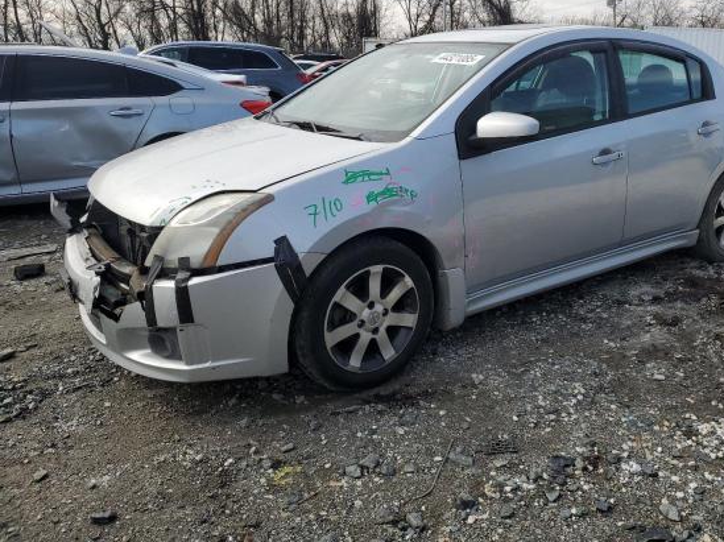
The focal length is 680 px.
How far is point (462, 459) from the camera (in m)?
2.611
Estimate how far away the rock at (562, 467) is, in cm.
255.9
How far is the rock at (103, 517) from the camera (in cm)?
230.1
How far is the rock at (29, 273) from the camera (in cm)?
467.2
